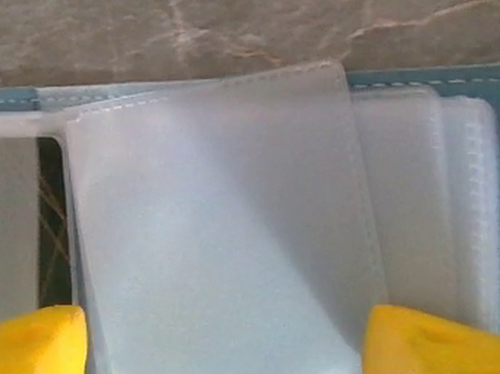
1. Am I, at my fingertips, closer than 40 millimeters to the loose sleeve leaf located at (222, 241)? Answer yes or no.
yes
